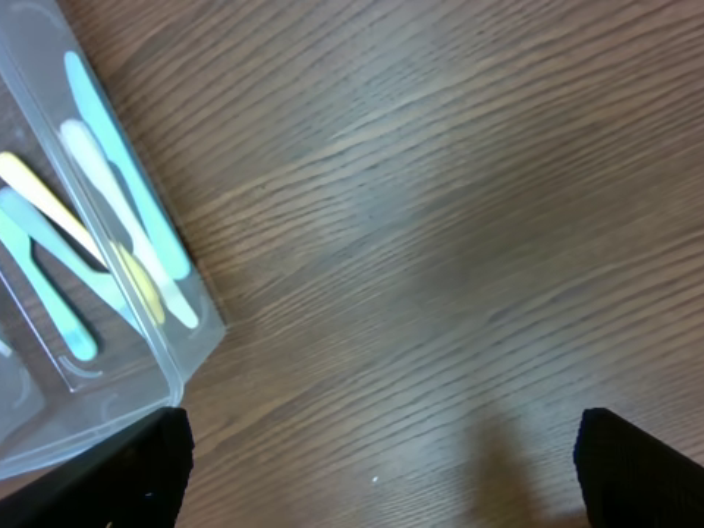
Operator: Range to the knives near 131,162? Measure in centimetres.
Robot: 35.5
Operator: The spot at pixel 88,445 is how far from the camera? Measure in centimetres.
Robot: 31.1
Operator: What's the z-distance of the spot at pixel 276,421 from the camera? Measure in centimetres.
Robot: 40.0
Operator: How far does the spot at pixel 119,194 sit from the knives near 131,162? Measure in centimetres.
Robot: 2.6
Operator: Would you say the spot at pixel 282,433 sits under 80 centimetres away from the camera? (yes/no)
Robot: Yes.
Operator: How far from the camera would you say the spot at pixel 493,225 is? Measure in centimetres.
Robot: 33.2
